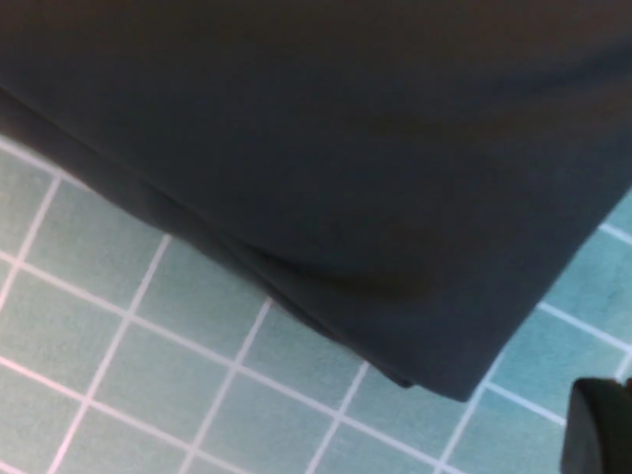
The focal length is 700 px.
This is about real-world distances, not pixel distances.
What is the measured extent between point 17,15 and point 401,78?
14.4 cm

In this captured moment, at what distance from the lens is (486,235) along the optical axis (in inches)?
10.46

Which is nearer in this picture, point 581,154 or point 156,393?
point 581,154

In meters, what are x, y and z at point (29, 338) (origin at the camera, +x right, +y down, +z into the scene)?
(-0.115, 0.041, 0.295)

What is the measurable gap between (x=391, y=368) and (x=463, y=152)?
0.291 ft

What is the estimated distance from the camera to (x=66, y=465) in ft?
0.980

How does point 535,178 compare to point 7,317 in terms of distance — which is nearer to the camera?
point 535,178

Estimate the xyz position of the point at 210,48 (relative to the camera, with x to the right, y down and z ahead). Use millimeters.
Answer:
(-40, -72, 272)

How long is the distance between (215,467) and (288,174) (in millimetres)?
126

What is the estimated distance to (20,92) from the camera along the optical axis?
27.5 cm

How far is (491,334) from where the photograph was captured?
10.64 inches

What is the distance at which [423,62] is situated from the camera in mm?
262

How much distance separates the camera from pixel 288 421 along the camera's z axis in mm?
291

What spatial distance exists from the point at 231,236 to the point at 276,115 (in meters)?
0.049

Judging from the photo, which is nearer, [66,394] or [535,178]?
[535,178]

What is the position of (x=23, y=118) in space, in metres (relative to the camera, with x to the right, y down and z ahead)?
(-0.111, -0.045, 0.279)

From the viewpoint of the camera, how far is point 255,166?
273mm

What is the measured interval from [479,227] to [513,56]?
65mm

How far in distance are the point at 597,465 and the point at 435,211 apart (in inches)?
7.39

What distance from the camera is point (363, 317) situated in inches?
10.76

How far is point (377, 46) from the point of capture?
26.4 cm
